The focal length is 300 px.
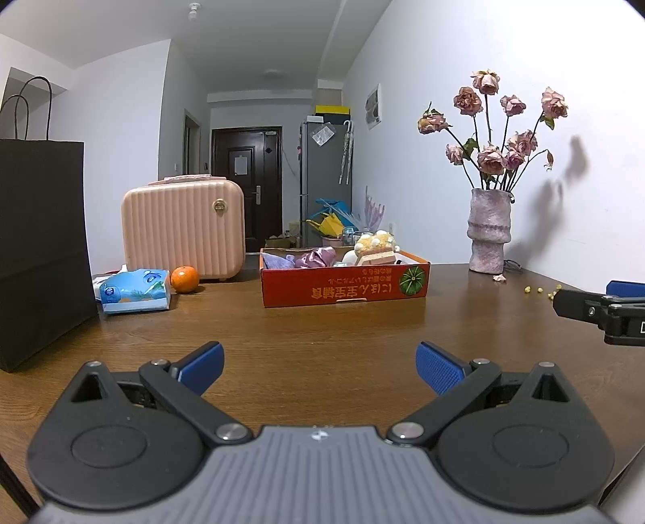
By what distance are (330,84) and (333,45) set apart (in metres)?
0.958

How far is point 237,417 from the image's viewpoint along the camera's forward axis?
249mm

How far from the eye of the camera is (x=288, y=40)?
2563 millimetres

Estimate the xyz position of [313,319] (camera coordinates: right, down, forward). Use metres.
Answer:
(-0.012, 0.080, 0.486)

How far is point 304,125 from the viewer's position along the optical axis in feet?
9.884

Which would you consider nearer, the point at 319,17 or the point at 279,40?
the point at 319,17

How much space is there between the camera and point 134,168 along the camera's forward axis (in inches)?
94.65

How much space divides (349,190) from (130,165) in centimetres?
235.3

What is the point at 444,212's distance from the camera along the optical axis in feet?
4.582

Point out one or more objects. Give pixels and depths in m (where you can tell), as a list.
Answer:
- shallow red cardboard box (345, 286): 0.545 m
- yellow-and-white plush (377, 244): 0.639 m
- blue tissue pack (134, 290): 0.467 m
- pink case (184, 229): 0.636 m
- black paper bag (38, 250)

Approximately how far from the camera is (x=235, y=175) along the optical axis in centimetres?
468.9

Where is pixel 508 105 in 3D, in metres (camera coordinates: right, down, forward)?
(0.445, -0.391, 0.534)

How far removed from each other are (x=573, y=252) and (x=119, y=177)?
334.6 centimetres

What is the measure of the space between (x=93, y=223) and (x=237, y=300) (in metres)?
2.938

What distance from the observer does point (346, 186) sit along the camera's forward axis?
3242mm

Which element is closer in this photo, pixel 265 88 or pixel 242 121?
pixel 265 88

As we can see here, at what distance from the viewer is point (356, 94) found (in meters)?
2.803
